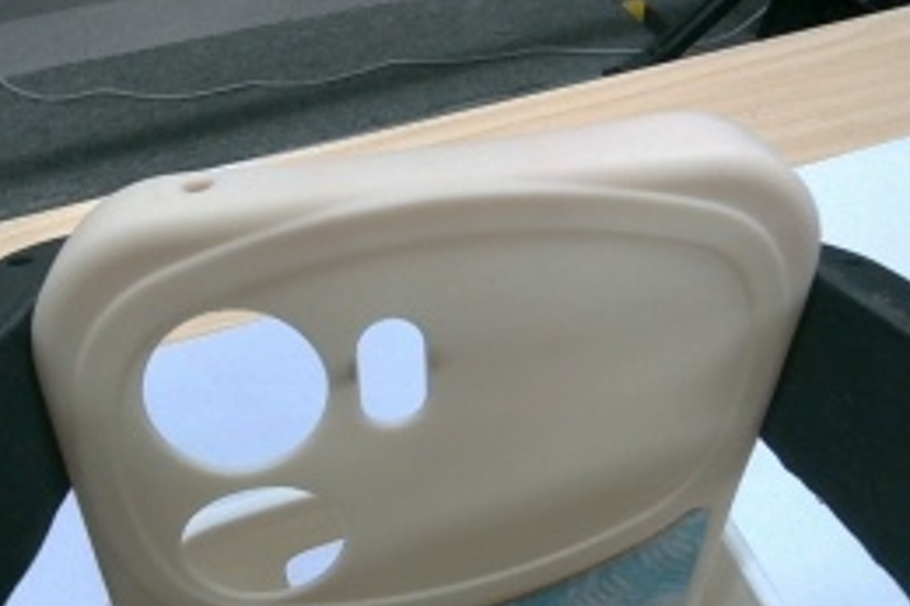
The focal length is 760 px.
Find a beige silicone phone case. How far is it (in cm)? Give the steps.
Pixel: (589, 257)
Endpoints: (43, 378), (778, 374)
Apparent size = √((778 - 43)² + (378 - 374)²) = 735 px
True size ≈ 8.0 cm
Distance = focal length × true size / apparent size = 760 × 8.0 / 735 = 8.3 cm
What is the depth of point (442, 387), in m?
0.080
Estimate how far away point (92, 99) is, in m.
1.400
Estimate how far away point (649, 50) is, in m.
1.386
